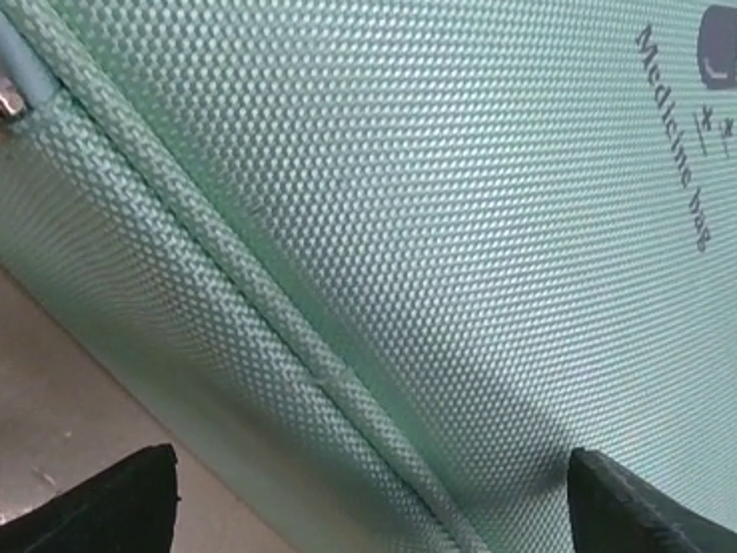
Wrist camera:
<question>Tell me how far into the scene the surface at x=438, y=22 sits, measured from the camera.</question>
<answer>Roughly 12.0 centimetres.</answer>
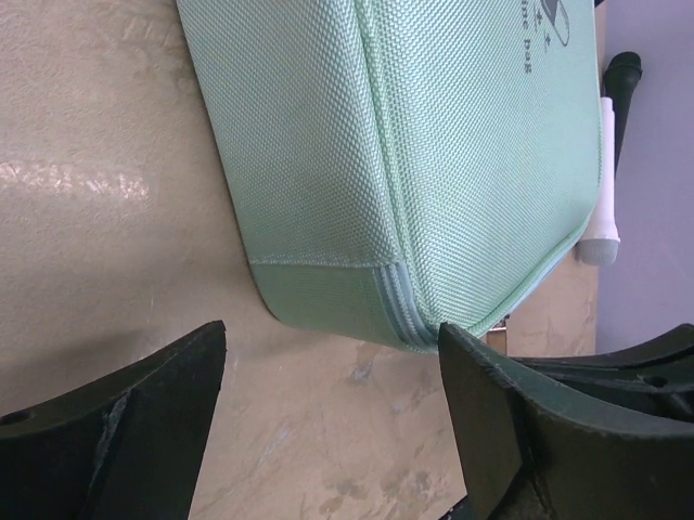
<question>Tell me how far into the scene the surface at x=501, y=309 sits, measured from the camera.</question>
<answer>Roughly 18.3 centimetres.</answer>
